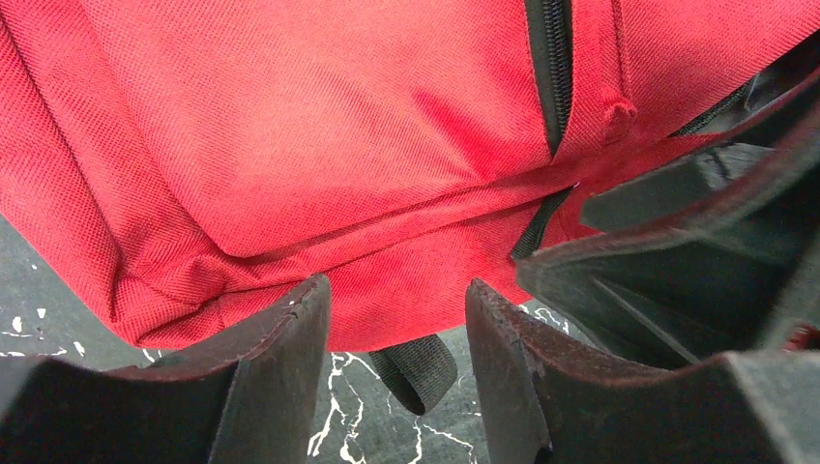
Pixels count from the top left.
Tell the distance of the fingers tips to the red fabric near (319,145). Answer in centimeters.
6.1

Please say distance from gripper finger tip until the zipper near (548,58). Answer in centimeters.
9.9

